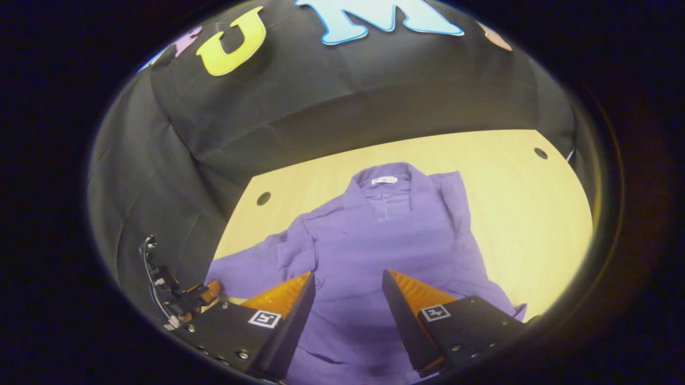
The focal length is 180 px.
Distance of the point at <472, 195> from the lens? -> Approx. 267 mm.
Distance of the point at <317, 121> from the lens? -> Approx. 440 mm.
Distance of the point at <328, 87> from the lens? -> Approx. 353 mm.
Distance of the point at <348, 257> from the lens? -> Approx. 270 mm.
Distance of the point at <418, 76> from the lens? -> Approx. 288 mm.
